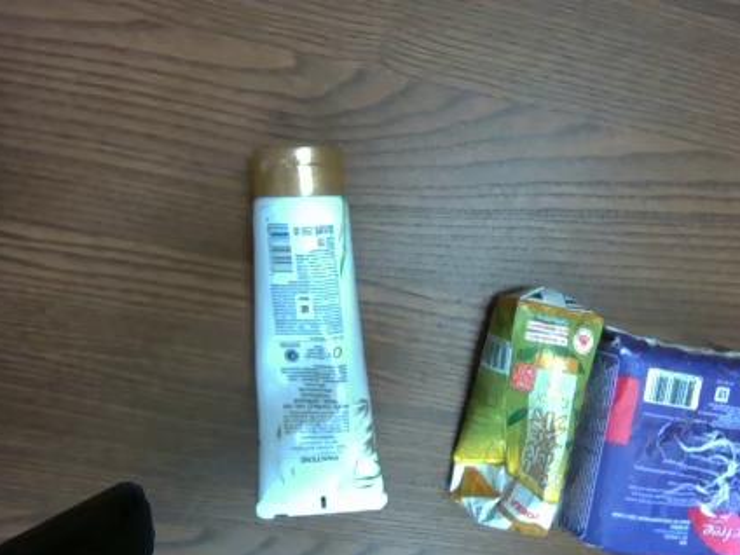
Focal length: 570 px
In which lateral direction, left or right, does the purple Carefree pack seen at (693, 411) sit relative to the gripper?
right
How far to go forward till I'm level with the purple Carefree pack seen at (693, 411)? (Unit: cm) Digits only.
19.0
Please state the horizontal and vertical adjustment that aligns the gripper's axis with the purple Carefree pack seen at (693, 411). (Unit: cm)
14.4 to the right, 11.4 down
